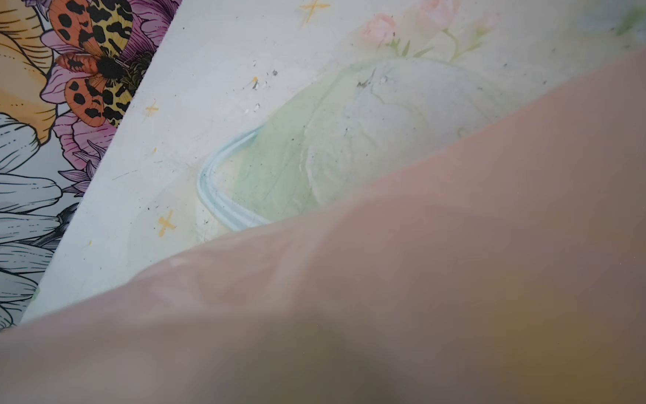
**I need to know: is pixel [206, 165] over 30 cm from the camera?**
no

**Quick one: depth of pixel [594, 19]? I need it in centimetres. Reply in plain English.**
Pixel [594, 19] appears at a camera distance of 14.1 cm.

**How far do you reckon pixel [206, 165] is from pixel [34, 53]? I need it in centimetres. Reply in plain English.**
Taking depth into account, pixel [206, 165] and pixel [34, 53] are 24.8 cm apart.

